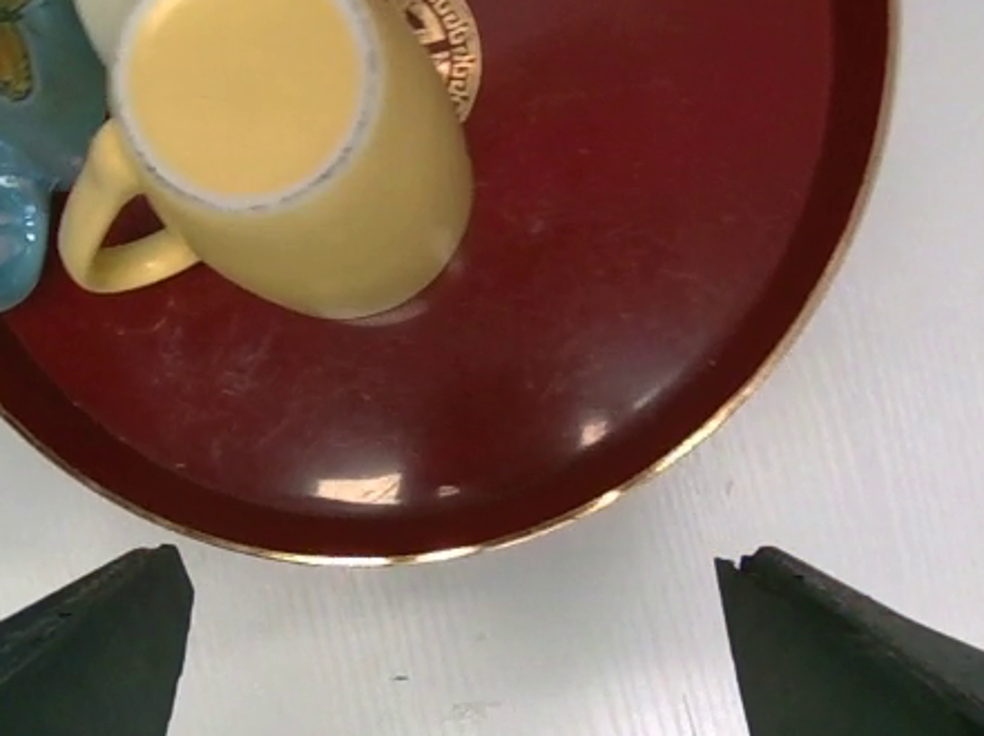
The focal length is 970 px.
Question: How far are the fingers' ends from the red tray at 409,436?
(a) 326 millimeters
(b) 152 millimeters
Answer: b

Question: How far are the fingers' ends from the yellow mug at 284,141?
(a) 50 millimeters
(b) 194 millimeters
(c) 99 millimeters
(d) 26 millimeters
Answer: c

